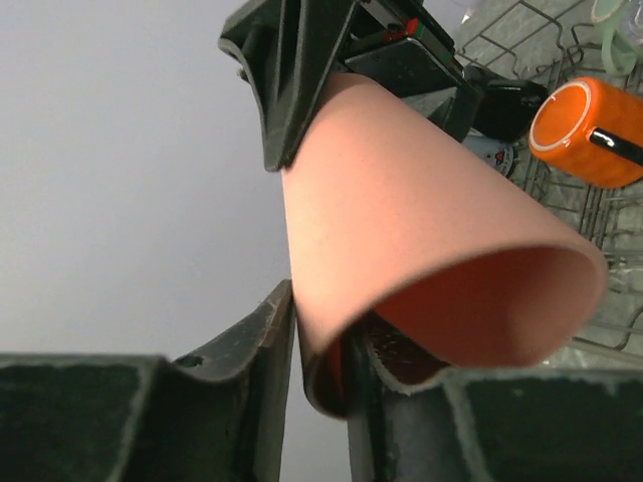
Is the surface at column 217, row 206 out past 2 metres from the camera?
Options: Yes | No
No

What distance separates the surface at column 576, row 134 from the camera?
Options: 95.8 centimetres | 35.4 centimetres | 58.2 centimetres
35.4 centimetres

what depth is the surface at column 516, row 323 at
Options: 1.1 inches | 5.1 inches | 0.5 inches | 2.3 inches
5.1 inches

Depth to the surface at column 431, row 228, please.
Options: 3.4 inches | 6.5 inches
3.4 inches

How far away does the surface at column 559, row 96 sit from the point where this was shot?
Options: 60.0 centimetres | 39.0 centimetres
39.0 centimetres

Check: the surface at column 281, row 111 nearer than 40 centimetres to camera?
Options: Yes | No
Yes

